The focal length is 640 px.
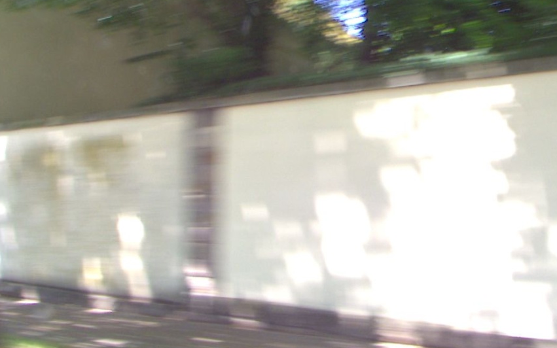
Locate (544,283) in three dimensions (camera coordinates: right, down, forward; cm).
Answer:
(248, 98, 568)

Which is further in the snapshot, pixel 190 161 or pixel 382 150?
pixel 190 161

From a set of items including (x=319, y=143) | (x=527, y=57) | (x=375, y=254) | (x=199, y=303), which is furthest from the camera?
(x=199, y=303)

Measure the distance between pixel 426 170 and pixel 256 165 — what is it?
2.37 m

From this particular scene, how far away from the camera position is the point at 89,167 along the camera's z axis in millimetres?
10372

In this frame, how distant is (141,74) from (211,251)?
833 centimetres

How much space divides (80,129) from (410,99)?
229 inches

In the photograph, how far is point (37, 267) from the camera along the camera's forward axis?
36.6ft

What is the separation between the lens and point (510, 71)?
5960mm

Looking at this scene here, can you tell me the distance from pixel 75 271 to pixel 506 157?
23.5ft

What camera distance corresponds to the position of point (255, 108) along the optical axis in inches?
322

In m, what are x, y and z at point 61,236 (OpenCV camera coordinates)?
(-3.41, 0.98, 10.78)

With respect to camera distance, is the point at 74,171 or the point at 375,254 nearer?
the point at 375,254

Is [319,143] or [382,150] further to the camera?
[319,143]

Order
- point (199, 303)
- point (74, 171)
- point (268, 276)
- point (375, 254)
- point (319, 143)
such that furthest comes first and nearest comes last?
point (74, 171) → point (199, 303) → point (268, 276) → point (319, 143) → point (375, 254)

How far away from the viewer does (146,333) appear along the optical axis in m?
7.78

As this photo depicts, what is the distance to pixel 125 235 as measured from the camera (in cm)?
975

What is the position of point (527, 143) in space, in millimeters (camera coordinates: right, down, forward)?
(2365, -284, 5890)

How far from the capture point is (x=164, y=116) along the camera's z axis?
30.5 feet

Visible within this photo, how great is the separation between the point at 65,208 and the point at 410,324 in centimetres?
636

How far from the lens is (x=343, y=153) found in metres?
7.26

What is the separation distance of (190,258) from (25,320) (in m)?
2.38

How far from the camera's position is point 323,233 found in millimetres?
7399
